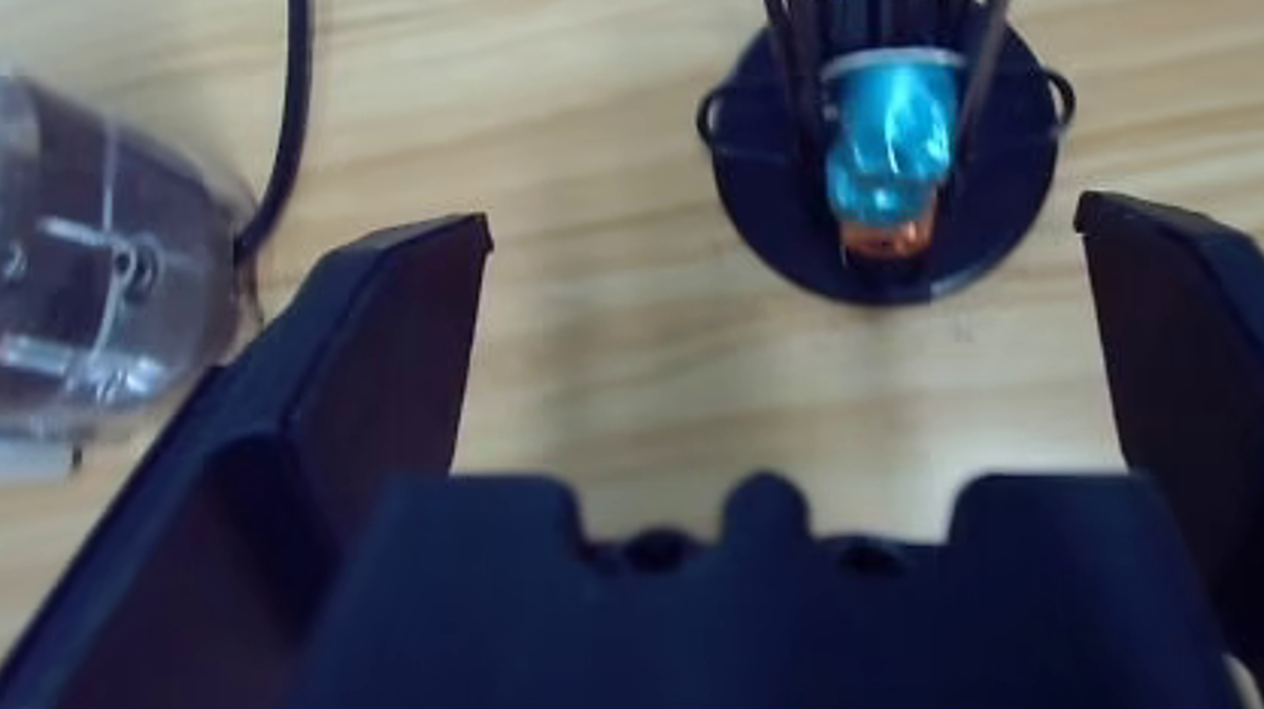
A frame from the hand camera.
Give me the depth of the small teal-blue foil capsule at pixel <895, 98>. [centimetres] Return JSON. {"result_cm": 20.1}
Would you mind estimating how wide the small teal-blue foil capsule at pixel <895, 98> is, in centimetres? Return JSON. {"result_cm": 2.8}
